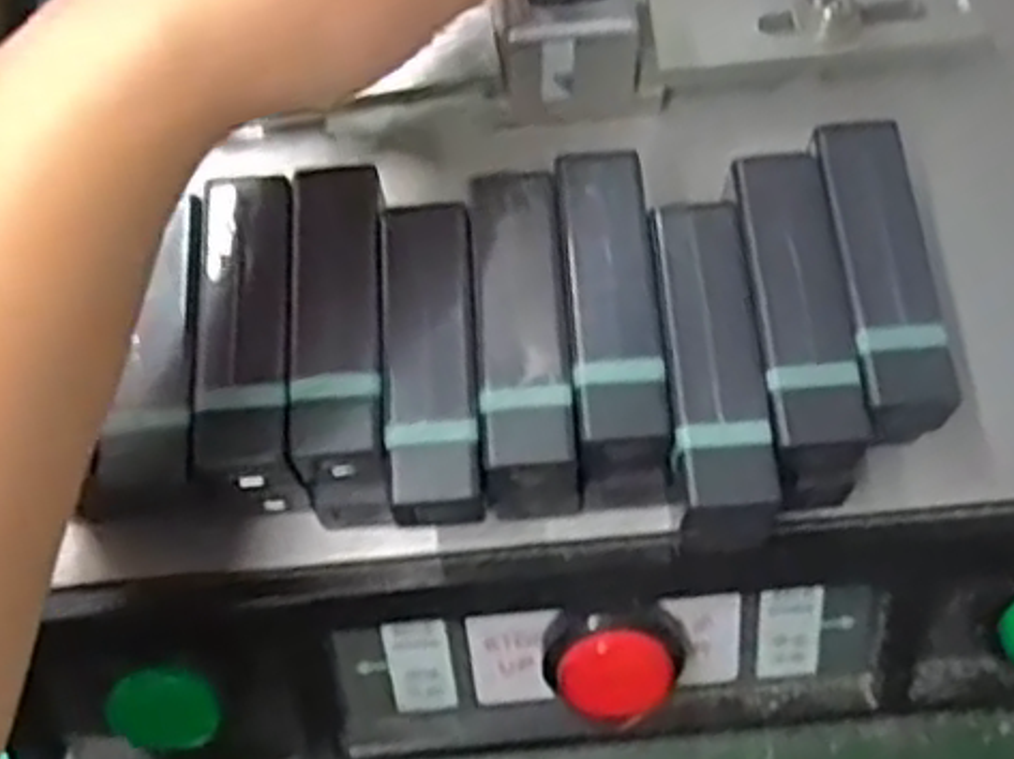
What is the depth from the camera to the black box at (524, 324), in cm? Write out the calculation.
Opposite edges: (509, 173), (535, 516)
Physical size parallel to the image plane ≈ 10.1 cm
Size in the image = √((535 − 509)² + (516 − 173)²) = 344 px
Focal length ≈ 1190 px
Distance = focal length × physical size ÷ size in the image = 1190 × 10.1 ÷ 344 = 34.9 cm
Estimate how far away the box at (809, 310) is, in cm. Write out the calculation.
Opposite edges: (777, 155), (833, 505)
Physical size parallel to the image plane ≈ 10.4 cm
Size in the image = √((833 − 777)² + (505 − 155)²) = 354 px
Distance = focal length × physical size ÷ size in the image = 1190 × 10.4 ÷ 354 = 35.0 cm
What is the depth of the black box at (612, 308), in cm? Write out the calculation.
Opposite edges: (600, 153), (631, 505)
Physical size parallel to the image plane ≈ 10.5 cm
Size in the image = √((631 − 600)² + (505 − 153)²) = 353 px
Distance = focal length × physical size ÷ size in the image = 1190 × 10.5 ÷ 353 = 35.4 cm
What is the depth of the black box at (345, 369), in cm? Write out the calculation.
Opposite edges: (331, 168), (340, 527)
Physical size parallel to the image plane ≈ 10.7 cm
Size in the image = √((340 − 331)² + (527 − 168)²) = 359 px
Distance = focal length × physical size ÷ size in the image = 1190 × 10.7 ÷ 359 = 35.5 cm
